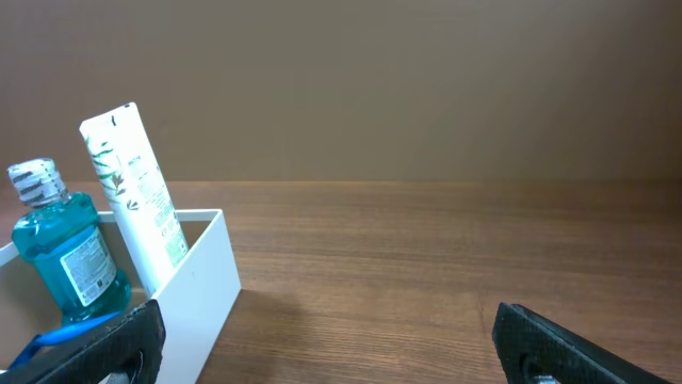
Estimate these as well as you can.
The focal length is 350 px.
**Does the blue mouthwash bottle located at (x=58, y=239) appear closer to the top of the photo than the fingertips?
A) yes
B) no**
A) yes

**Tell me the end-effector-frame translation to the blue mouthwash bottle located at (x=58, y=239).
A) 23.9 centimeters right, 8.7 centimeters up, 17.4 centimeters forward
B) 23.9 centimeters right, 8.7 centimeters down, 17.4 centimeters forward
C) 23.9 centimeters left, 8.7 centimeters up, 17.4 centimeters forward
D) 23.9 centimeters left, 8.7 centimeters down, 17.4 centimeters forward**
D) 23.9 centimeters left, 8.7 centimeters down, 17.4 centimeters forward

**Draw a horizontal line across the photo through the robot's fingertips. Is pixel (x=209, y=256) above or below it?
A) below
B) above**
B) above

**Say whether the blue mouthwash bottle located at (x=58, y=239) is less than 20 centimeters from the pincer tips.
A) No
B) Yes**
A) No

